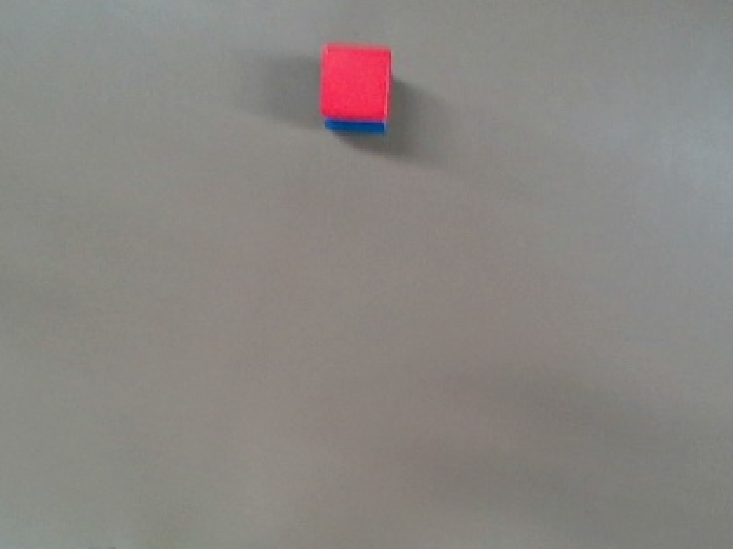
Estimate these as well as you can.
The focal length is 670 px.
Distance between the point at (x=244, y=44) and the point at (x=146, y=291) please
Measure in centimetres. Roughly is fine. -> 24
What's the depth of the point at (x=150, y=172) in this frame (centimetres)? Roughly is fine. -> 60
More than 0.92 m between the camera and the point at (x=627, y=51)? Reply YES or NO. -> NO
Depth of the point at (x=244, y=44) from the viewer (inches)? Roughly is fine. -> 23
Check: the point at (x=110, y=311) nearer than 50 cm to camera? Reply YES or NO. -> NO
